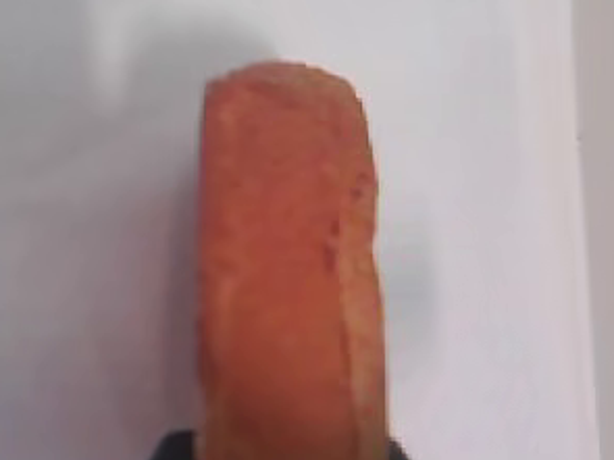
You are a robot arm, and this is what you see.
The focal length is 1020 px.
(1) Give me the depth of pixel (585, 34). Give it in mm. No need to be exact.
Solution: Estimated at 198 millimetres.
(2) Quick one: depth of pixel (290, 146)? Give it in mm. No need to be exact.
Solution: I'd say 101 millimetres.
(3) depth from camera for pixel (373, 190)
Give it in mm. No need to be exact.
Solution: Close to 103 millimetres.
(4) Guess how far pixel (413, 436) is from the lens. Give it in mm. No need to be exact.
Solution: That's 202 millimetres.
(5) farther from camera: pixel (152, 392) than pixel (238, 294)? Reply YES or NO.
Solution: YES
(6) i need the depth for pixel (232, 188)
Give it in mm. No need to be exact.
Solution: Close to 98 millimetres.
